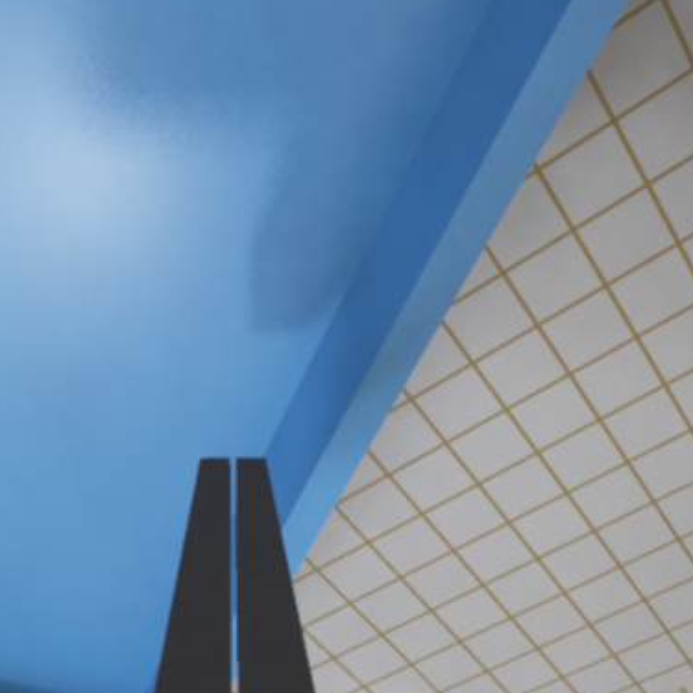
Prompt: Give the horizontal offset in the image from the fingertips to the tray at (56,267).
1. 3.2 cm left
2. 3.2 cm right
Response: 1.

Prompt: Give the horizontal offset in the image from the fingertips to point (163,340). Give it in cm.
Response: 1.3 cm left.

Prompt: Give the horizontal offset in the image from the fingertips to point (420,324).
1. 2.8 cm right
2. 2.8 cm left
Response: 1.

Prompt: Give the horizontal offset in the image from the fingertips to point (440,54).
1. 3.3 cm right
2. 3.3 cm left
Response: 1.

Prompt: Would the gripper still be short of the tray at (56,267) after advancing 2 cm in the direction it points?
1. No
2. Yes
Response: 2.

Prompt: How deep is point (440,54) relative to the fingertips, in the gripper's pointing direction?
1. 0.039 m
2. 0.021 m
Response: 1.

